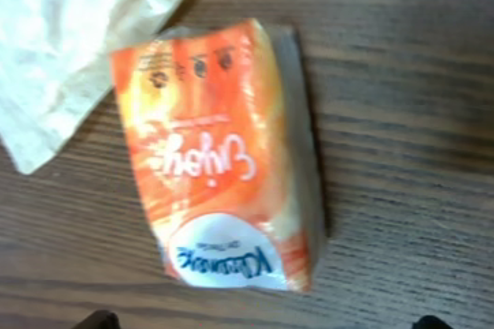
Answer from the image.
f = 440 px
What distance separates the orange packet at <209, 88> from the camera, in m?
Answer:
The camera is 0.117 m from the orange packet at <209, 88>.
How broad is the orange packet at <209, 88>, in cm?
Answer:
5.4 cm, roughly.
